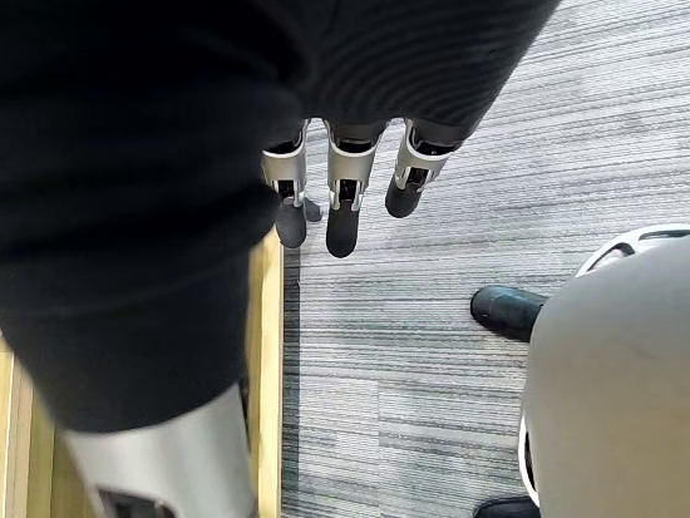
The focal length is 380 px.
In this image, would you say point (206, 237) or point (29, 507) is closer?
point (206, 237)

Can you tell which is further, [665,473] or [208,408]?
[665,473]

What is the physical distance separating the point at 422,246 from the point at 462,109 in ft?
1.667

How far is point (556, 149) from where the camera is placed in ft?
1.807

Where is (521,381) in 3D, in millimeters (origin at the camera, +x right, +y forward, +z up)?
(239, 534, -168)

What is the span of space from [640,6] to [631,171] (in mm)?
231

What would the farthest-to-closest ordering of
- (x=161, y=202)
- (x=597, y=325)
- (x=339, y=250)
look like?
(x=339, y=250), (x=597, y=325), (x=161, y=202)

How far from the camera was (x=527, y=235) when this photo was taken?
0.551 meters

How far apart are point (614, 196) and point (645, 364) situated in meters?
0.479

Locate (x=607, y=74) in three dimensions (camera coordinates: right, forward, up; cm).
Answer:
(35.5, 54.0, 25.0)

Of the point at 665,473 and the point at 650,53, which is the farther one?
the point at 650,53

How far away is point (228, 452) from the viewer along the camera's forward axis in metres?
0.079

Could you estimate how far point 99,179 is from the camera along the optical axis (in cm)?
4.9

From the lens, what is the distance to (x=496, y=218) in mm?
567

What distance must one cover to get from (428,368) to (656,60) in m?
0.514

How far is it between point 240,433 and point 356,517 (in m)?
0.624

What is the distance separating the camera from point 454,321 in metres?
0.572

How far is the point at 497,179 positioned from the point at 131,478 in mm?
589

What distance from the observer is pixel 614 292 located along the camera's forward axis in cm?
15.2

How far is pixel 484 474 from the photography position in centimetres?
53.6

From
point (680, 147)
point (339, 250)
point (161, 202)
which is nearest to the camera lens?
point (161, 202)

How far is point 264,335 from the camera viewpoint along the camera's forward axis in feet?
1.867

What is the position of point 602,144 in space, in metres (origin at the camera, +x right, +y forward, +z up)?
(0.343, 0.533, 0.153)
